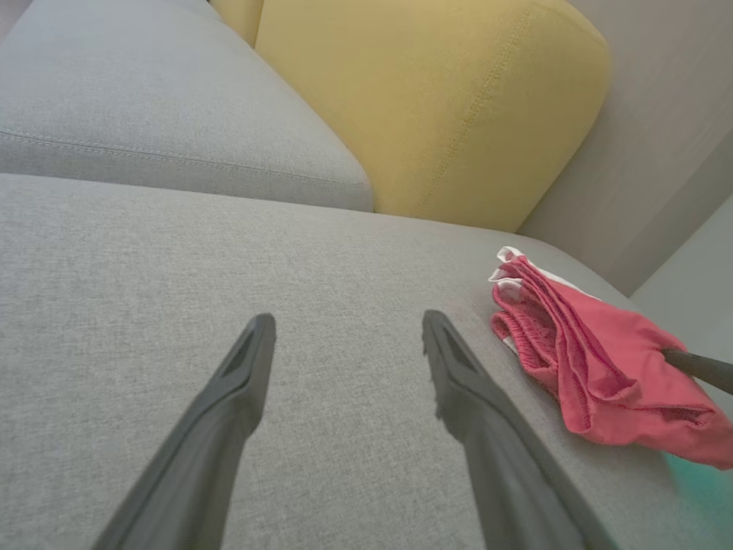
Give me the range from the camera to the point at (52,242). 21.1 cm.
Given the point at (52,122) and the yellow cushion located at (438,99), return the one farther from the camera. The yellow cushion located at (438,99).
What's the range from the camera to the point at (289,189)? 54.3 cm.
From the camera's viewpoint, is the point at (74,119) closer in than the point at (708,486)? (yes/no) No.
